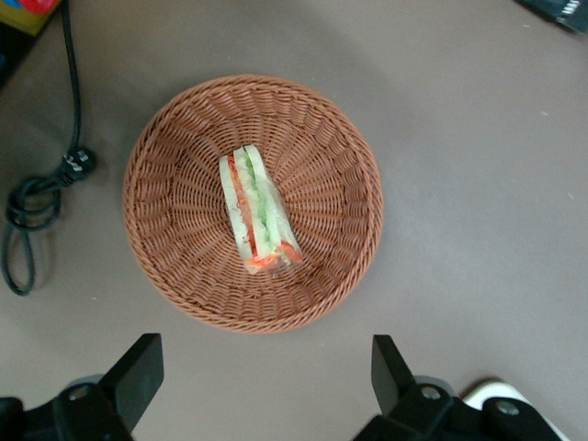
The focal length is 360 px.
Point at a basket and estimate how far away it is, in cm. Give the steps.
Location: (175, 138)
Edges: (123, 203), (381, 203)
Span in the image = 381 - 123 = 258 px
Actual span ~ 29.0 cm
Distance from the camera = focal length * actual span / span in the image = 360 * 29.0 / 258 = 40.5 cm
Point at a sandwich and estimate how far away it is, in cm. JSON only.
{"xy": [258, 211], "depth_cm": 35.3}
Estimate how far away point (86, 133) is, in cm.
44.4
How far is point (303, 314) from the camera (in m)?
0.41
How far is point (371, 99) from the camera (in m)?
0.42
